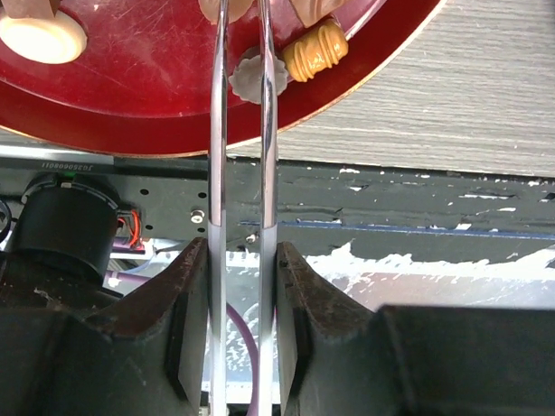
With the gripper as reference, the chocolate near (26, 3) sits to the left.
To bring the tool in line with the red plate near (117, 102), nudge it left.
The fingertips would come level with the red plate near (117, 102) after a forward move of 10.8 centimeters.
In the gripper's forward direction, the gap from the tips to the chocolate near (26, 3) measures 9.2 centimeters.
